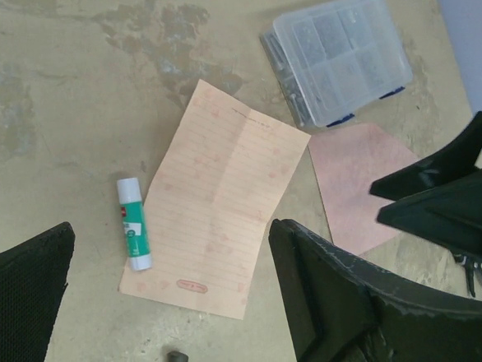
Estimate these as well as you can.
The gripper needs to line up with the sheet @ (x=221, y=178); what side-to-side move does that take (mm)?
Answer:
34 mm to the right
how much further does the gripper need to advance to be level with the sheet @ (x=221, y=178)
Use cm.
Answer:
15.8 cm
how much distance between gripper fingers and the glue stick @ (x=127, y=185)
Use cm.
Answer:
17.3 cm
